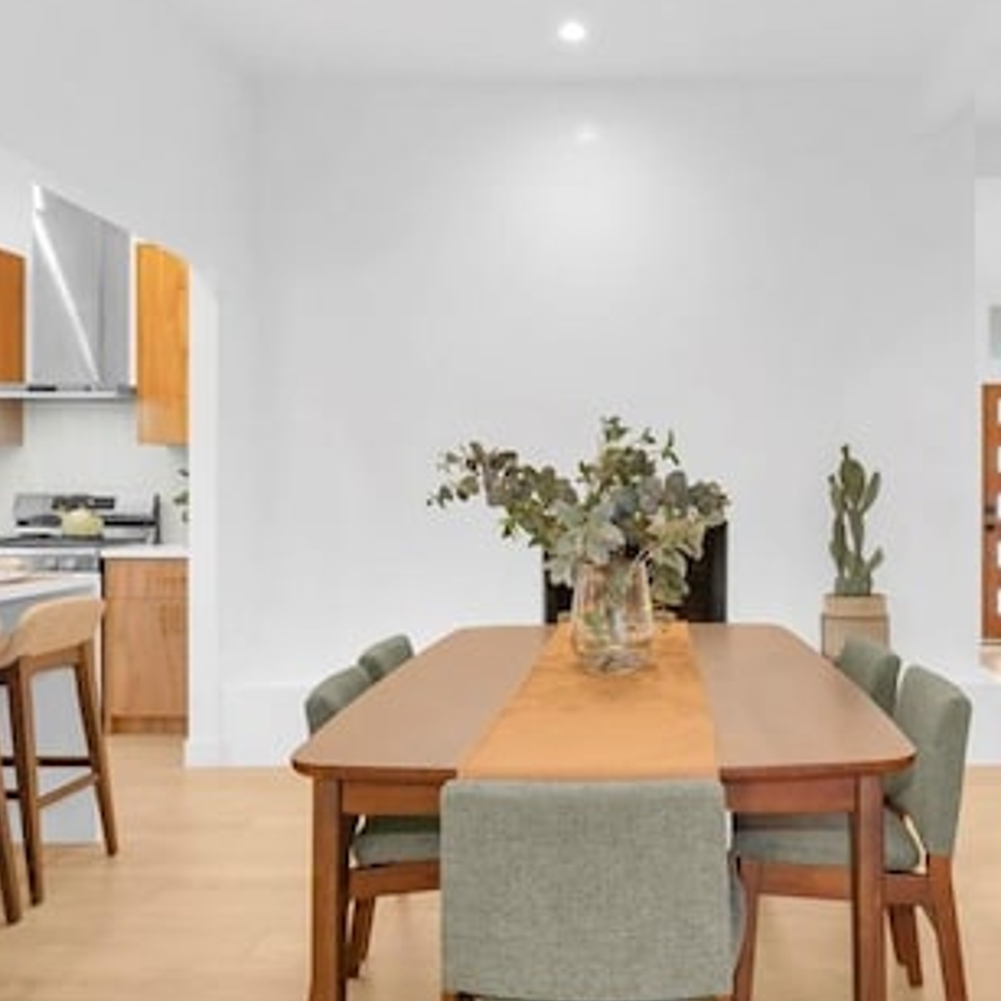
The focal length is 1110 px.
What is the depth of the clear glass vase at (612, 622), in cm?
248.0
